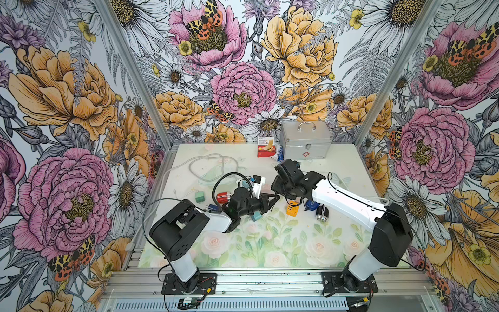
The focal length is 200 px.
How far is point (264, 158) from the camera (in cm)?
116.4
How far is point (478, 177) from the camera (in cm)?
59.5
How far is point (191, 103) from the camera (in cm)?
106.1
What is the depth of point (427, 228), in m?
0.775
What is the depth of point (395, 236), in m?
0.445
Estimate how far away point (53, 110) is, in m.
0.554
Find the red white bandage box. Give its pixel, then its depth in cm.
(266, 147), 117.5 cm
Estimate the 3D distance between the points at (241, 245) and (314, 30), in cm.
94.6
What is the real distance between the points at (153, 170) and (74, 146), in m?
0.495
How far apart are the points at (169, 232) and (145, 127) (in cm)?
73.5
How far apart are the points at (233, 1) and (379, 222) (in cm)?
86.6
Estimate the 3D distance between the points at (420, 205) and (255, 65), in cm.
92.0
